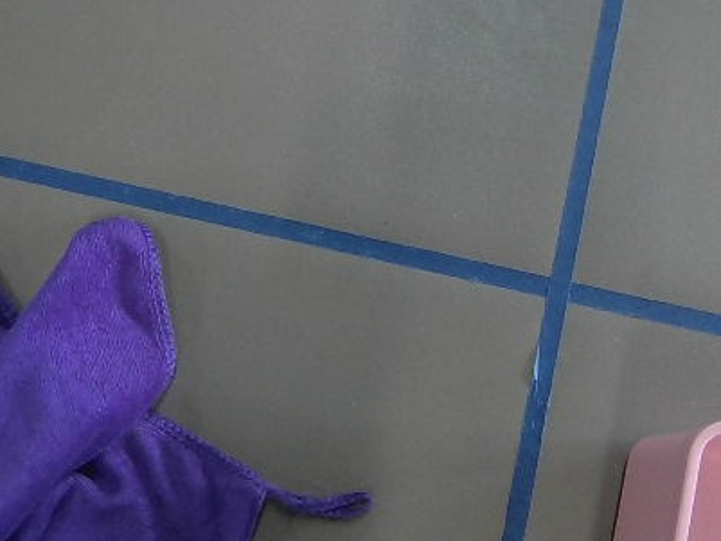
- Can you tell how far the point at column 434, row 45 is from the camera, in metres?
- Its depth is about 0.421 metres.
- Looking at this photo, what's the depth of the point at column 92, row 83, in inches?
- 16.7 inches or so.
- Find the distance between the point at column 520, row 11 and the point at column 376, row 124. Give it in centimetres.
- Around 9.7 centimetres.
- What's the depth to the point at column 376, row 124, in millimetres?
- 416 millimetres from the camera.
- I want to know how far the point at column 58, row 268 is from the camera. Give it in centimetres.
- 39.0 centimetres from the camera.
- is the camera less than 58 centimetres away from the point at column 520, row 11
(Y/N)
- Y
